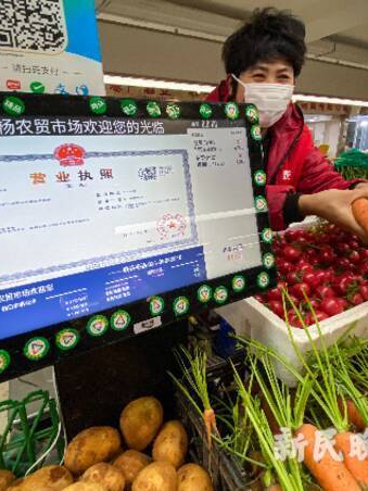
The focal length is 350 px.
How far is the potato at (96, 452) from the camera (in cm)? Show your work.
Edges: (63, 462), (119, 433)
Physical size ≈ 13.8 cm
Apparent size = √((119 − 63)² + (462 − 433)²) = 63 px
Depth = focal length × physical size ÷ apparent size = 350 × 13.8 ÷ 63 = 76.7 cm
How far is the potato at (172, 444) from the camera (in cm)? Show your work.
Edges: (175, 420), (175, 467)
Physical size ≈ 10.6 cm
Apparent size = 467 − 420 = 47 px
Depth = focal length × physical size ÷ apparent size = 350 × 10.6 ÷ 47 = 78.9 cm
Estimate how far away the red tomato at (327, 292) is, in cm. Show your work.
Edges: (316, 293), (335, 293)
Physical size ≈ 6.3 cm
Apparent size = 335 − 316 = 19 px
Depth = focal length × physical size ÷ apparent size = 350 × 6.3 ÷ 19 = 116.1 cm
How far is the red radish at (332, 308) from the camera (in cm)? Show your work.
Edges: (320, 307), (344, 307)
Physical size ≈ 7.1 cm
Apparent size = 344 − 320 = 24 px
Depth = focal length × physical size ÷ apparent size = 350 × 7.1 ÷ 24 = 103.5 cm
